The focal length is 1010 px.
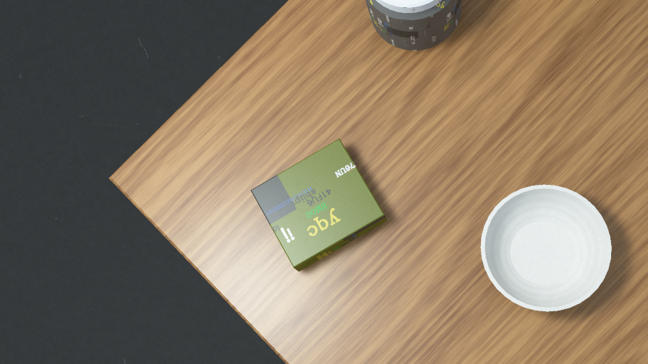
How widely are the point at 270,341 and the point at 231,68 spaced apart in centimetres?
23.2

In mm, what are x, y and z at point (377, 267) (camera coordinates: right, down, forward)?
(43, 68, 799)

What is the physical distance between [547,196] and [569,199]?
0.054 ft

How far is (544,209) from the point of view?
0.78 metres

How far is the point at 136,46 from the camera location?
5.852 ft

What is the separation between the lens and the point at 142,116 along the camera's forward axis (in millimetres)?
1754

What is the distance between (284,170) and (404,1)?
16.4 cm

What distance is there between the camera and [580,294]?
0.75m

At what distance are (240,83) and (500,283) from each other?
27.3 cm

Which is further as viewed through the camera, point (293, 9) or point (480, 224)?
point (293, 9)

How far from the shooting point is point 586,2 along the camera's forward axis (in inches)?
32.27

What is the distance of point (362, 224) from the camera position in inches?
30.74

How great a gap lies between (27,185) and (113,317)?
0.930 ft

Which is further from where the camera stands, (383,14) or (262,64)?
(262,64)

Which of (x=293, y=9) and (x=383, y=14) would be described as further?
(x=293, y=9)

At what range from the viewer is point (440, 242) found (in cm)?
79.6

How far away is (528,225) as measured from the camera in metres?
0.79

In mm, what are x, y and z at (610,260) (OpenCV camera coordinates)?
(211, 58, 742)

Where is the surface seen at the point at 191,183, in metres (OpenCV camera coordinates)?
(-0.110, 0.002, 0.835)

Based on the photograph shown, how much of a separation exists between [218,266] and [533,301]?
0.824 ft

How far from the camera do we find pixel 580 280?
762mm
